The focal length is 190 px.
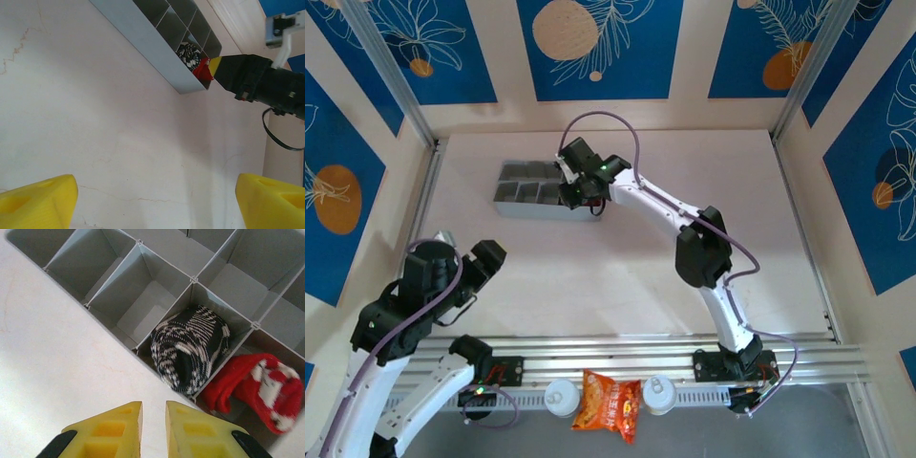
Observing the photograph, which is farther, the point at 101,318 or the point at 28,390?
the point at 28,390

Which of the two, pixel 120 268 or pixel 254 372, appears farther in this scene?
pixel 120 268

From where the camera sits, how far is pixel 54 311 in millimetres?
262

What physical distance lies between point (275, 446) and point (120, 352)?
0.588 ft

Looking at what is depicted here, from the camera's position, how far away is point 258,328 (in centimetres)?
14.1

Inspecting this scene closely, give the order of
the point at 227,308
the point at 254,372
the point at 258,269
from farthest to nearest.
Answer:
1. the point at 258,269
2. the point at 227,308
3. the point at 254,372

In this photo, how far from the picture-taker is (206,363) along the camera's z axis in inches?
5.27

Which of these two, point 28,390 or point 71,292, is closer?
point 71,292

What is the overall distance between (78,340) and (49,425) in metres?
0.118

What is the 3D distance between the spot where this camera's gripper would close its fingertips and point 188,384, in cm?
4.6

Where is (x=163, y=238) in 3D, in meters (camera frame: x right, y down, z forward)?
(0.016, -0.137, 0.244)

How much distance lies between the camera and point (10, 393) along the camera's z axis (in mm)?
257

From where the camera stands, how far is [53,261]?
0.593 feet

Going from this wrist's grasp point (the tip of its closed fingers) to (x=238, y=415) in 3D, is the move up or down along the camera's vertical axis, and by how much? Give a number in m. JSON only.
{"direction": "down", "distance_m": 0.045}

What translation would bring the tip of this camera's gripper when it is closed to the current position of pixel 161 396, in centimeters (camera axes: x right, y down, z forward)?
(1.1, 3.0, 13.2)

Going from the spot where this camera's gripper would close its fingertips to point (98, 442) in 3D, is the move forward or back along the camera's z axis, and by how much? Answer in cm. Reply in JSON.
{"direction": "back", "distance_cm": 3.5}

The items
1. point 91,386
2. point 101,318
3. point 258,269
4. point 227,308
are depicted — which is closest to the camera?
point 227,308

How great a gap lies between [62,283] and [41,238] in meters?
0.068

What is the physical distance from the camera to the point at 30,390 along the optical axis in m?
0.253

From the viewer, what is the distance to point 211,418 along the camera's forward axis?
72mm

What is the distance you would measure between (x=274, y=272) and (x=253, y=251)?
31 mm

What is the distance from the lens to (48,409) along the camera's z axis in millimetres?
246

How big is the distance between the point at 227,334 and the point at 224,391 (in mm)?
51

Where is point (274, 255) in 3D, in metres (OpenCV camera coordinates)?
(0.115, -0.082, 0.172)

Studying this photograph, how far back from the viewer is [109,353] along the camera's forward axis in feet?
0.794

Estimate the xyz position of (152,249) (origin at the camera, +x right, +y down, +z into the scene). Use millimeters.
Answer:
(1, -123, 245)

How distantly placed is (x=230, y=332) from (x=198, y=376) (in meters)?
0.068
